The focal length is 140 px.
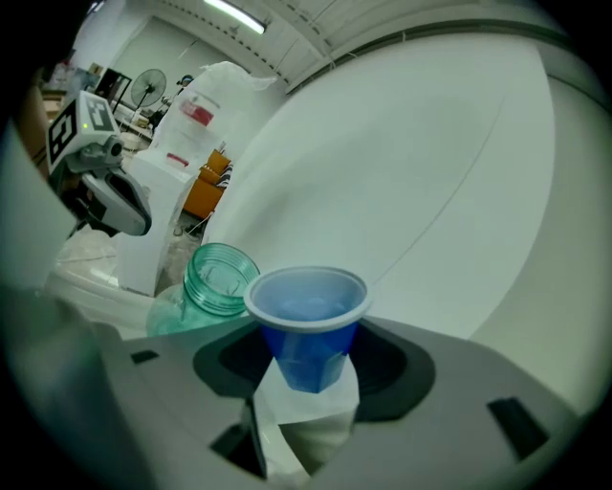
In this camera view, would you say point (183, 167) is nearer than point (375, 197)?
No

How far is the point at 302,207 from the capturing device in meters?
0.275

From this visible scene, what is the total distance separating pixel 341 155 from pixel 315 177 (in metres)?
0.071

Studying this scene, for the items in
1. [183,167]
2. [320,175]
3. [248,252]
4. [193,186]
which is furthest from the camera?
[193,186]

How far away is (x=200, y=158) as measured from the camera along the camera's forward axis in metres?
0.514

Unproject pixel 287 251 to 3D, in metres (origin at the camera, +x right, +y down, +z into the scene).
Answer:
(-0.039, 0.016, 0.254)

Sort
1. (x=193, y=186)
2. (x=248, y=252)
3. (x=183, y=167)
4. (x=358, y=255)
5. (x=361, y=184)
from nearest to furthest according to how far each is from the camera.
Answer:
(x=358, y=255) → (x=361, y=184) → (x=248, y=252) → (x=183, y=167) → (x=193, y=186)

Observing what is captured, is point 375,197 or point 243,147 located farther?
point 243,147

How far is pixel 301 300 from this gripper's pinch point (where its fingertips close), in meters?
0.008

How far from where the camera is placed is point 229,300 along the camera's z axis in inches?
3.94

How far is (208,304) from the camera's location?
0.304 ft

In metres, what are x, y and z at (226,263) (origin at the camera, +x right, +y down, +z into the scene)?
(-0.078, 0.020, 0.123)

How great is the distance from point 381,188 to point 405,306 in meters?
0.146

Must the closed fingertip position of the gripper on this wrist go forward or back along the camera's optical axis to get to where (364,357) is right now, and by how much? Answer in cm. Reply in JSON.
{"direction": "back", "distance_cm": 3.7}

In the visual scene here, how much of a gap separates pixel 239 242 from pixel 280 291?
39.8 cm

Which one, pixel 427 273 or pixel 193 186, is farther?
pixel 193 186

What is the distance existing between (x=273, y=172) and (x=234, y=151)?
3.085 metres

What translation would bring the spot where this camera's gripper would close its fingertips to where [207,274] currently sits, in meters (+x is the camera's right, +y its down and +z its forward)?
(-0.080, -0.025, 0.001)

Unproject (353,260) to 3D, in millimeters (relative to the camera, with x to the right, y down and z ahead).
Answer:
(52, 22, 164)

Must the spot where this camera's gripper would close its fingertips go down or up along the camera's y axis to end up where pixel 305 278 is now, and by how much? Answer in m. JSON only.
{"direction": "up", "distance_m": 0.025}

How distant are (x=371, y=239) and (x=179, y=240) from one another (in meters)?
1.862

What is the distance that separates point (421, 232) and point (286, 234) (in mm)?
219

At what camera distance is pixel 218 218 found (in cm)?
98.9

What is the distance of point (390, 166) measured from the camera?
0.573ft

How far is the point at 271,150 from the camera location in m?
0.701

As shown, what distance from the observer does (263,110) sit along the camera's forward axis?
7.564 ft

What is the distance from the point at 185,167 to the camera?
1.611 feet
